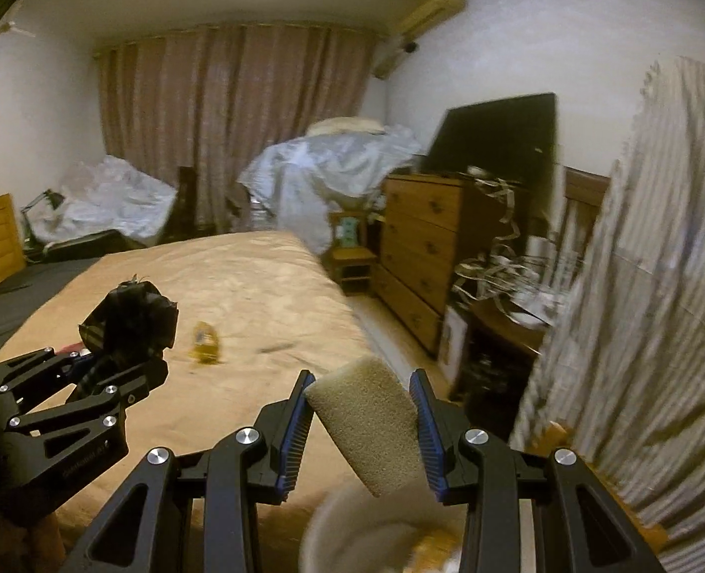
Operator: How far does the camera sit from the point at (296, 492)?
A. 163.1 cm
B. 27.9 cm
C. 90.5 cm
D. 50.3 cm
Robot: B
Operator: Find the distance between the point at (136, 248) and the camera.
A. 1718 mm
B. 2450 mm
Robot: A
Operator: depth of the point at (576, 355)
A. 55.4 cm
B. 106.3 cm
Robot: A
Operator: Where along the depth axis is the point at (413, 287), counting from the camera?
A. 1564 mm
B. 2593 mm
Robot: A
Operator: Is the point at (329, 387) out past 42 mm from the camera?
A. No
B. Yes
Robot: B
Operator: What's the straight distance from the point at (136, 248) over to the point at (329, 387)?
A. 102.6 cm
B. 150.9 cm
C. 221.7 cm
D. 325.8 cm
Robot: C
